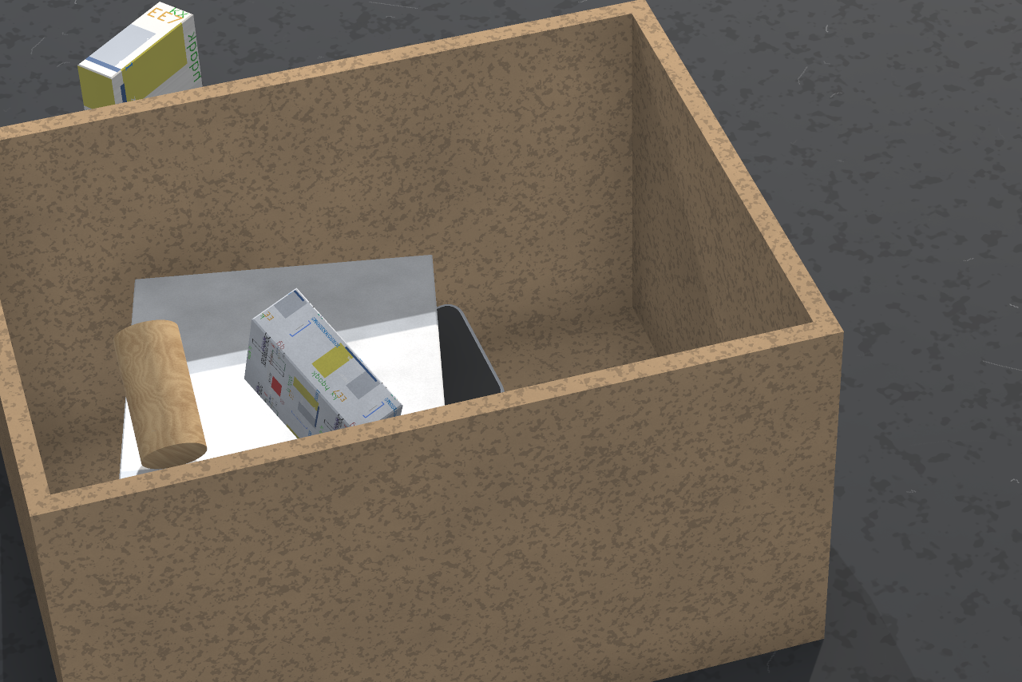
### Need depth of the cylinder at 160,394 from the camera. Use cm. Answer in JSON.
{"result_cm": 141}

### Need depth of the box at 311,371 from the camera. Use cm. Answer in JSON.
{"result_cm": 136}

### Is the box at 311,371 small enough across to fit a 10 centimetres opening? Answer in JSON.
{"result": true}

